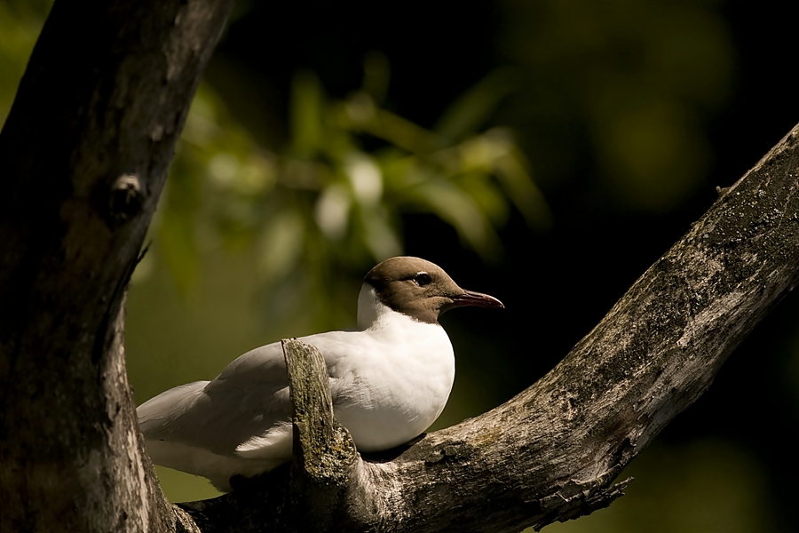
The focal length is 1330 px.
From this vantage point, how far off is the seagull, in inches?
32.8
